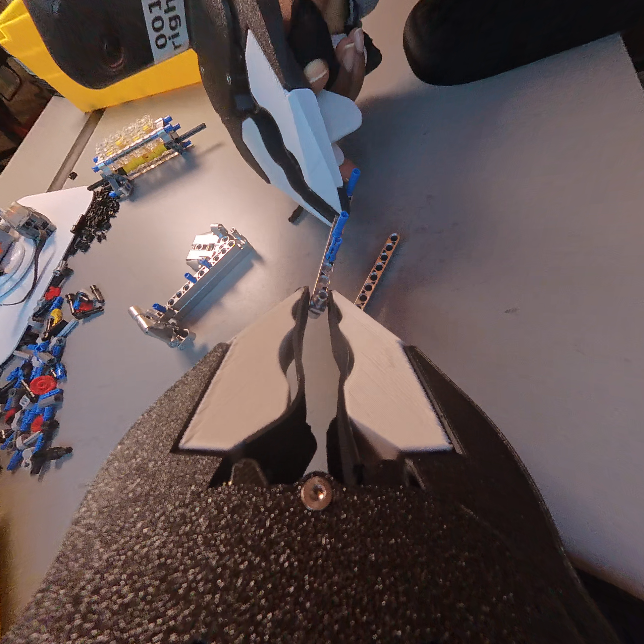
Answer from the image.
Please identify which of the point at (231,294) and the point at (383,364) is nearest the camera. The point at (383,364)
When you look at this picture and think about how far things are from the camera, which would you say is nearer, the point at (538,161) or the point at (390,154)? The point at (538,161)
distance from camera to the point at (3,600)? 17.4 cm
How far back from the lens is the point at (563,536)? 11.7 cm
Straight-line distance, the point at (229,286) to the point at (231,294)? 0.9 cm
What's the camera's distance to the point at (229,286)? 21.8 cm
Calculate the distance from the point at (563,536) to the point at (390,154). 25.7 cm
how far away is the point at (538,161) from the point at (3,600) 45.4 cm
